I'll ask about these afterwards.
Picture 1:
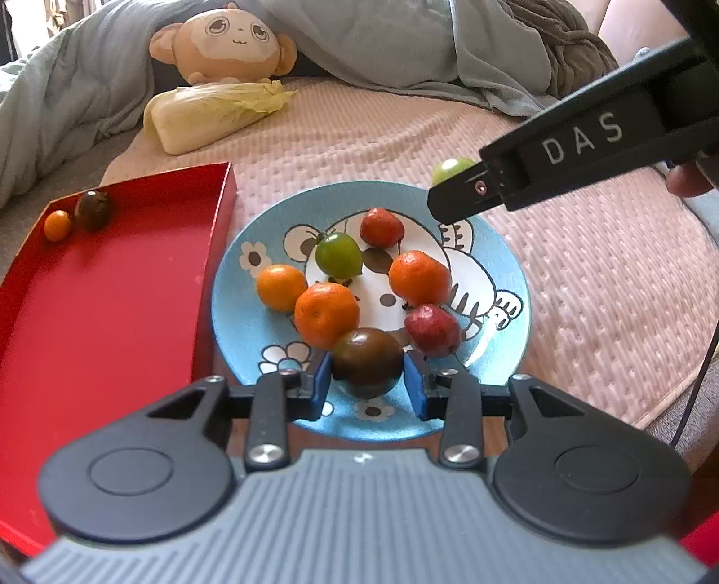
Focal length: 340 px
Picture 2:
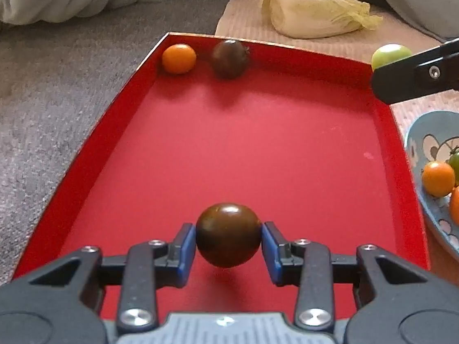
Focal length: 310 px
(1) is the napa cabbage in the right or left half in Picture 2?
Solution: right
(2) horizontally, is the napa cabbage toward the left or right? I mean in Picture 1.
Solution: left
